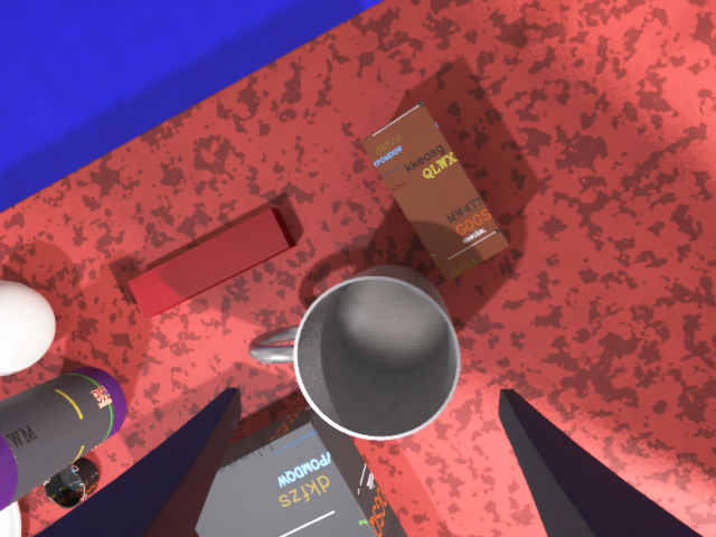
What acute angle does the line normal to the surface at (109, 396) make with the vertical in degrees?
89
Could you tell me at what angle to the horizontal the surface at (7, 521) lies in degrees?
0
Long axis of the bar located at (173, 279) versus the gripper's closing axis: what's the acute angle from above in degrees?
26
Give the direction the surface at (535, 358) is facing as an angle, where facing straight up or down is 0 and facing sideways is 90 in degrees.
0
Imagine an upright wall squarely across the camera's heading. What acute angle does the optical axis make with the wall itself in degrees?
10
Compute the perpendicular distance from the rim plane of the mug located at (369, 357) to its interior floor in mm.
93
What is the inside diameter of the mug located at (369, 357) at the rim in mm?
80
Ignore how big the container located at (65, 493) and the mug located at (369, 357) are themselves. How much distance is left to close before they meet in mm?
191
